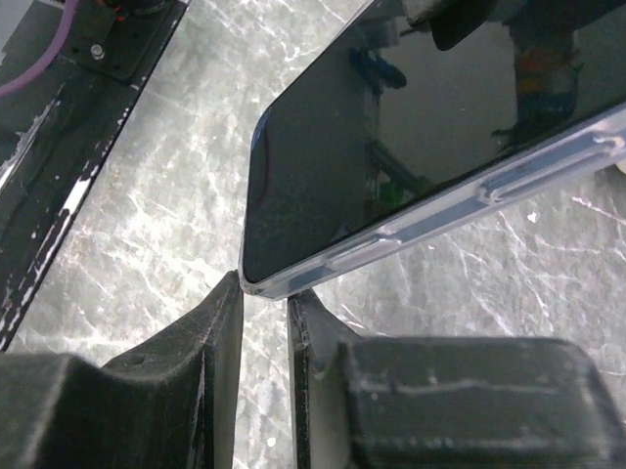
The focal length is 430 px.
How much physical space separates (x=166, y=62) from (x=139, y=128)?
3.12 inches

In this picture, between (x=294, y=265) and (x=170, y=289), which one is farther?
(x=170, y=289)

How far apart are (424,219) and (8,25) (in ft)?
1.526

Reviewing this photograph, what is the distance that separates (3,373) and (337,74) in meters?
0.108

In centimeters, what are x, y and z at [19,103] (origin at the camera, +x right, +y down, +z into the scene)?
(-26.3, -11.8, 35.8)

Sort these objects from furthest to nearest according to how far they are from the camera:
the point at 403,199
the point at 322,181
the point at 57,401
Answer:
1. the point at 322,181
2. the point at 403,199
3. the point at 57,401

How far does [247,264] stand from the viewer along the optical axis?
12.8 centimetres

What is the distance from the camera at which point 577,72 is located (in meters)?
0.065

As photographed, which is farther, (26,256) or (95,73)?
(95,73)

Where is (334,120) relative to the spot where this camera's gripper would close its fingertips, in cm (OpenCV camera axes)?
(2.1, -4.8, -3.7)

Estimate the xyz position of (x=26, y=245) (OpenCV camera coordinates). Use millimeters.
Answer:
(-237, 9, 334)

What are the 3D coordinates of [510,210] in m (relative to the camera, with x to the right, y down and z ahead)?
(0.216, -0.026, 0.480)

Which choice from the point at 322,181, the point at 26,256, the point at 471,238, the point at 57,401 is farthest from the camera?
the point at 471,238

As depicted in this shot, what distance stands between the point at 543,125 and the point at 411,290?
36.8 cm

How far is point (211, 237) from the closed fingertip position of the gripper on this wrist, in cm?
24.5

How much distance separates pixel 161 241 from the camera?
36.8 cm

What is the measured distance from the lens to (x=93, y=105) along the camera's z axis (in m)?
0.380

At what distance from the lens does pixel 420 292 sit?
16.69 inches

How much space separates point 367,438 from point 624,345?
562 millimetres

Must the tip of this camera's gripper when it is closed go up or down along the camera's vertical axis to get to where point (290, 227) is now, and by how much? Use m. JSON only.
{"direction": "up", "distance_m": 0.020}

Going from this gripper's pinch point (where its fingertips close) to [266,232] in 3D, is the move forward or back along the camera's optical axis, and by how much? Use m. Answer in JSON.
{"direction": "back", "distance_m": 0.026}

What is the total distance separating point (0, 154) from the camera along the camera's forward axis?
34.4 cm

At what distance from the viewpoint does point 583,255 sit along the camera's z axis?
491 mm

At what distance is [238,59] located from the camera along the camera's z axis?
437 millimetres

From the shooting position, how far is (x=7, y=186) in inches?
13.40

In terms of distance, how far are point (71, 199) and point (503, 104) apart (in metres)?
0.372

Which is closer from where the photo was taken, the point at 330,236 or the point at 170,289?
the point at 330,236
